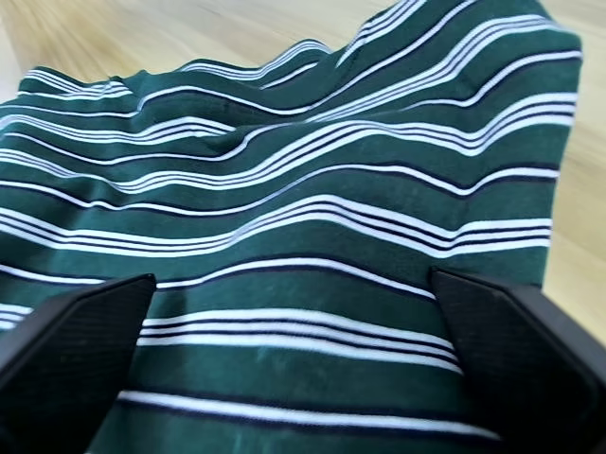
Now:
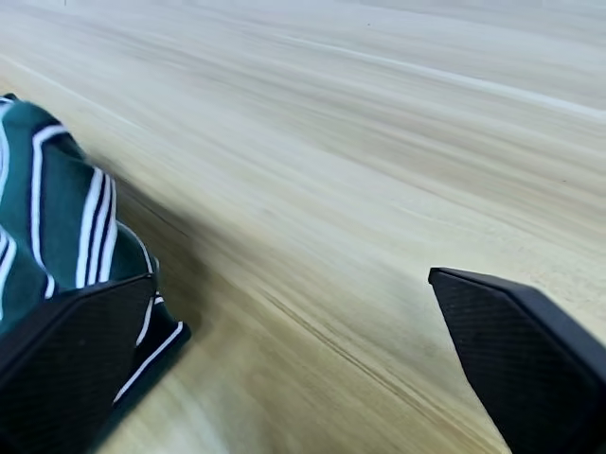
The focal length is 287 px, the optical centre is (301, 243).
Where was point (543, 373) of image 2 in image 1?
on the gripper
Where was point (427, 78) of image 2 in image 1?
out of view
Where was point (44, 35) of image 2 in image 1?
out of view
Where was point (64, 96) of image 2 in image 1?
out of view
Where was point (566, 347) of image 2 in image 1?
on the gripper
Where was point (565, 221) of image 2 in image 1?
out of view
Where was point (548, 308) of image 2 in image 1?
on the gripper
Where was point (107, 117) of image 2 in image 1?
out of view
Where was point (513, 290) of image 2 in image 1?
on the gripper
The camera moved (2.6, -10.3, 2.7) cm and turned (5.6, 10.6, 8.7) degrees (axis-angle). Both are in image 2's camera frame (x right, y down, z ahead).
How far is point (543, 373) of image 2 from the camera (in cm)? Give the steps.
Same point in image 1: it moves with the camera, so can't triangulate
Estimated depth ≈ 5.4 cm
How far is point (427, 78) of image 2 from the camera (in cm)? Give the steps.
Same point in image 1: out of view, so can't triangulate
Estimated depth ≈ 24.6 cm
